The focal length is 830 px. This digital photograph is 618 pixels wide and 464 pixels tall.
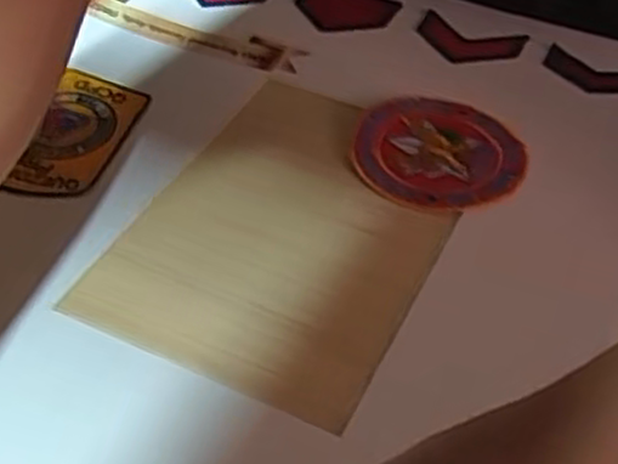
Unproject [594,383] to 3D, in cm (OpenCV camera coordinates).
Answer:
(6.5, 3.4, 18.8)

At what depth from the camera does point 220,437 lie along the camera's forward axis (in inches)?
12.68

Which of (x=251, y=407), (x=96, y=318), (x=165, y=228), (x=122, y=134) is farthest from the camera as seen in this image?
(x=122, y=134)

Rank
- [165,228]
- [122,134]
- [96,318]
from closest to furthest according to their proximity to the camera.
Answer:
[96,318]
[165,228]
[122,134]

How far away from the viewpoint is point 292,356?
0.351 metres

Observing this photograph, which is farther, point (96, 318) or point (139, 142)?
point (139, 142)

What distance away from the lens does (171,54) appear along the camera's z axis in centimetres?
50.4

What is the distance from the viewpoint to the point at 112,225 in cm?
40.1

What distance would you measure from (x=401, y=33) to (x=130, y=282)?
254 mm

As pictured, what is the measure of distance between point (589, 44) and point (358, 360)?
0.933ft

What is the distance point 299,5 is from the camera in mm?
547

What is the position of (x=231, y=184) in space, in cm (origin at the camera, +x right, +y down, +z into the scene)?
(-4.0, -2.5, 43.1)

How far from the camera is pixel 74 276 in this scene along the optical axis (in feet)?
1.236

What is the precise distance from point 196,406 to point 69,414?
50mm

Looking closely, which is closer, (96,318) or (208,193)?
(96,318)

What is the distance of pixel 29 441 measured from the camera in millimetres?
319

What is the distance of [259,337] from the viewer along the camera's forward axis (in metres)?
0.360

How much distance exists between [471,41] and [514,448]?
1.225 ft

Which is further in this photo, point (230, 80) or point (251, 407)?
point (230, 80)

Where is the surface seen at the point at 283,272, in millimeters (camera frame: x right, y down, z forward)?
(-12, 19, 389)

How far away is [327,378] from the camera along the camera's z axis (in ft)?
1.118

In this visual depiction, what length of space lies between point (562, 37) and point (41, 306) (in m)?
0.353

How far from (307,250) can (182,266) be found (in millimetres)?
60
